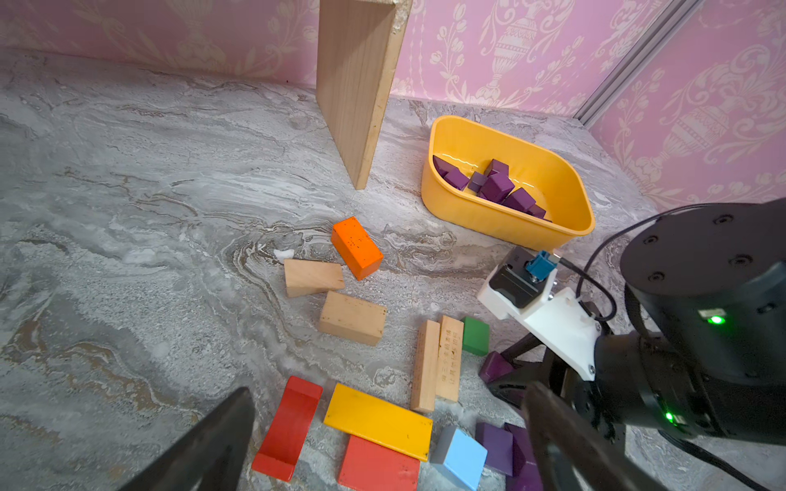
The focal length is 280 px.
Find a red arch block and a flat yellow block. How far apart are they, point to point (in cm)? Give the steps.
Red arch block: pixel (290, 430), depth ≈ 21.4 cm
Flat yellow block: pixel (378, 414), depth ≈ 23.3 cm
Difference in the image plane ≈ 6.7 cm
Depth difference = 23.3 − 21.4 = 1.9 cm
Total distance = √(difference in the image plane² + depth difference²) = √(6.7² + 1.9²) = 7.0 cm
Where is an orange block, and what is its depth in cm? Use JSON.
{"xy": [355, 248], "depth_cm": 29.8}
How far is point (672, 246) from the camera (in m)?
0.144
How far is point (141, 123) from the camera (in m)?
0.346
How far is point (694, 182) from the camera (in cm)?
57.1
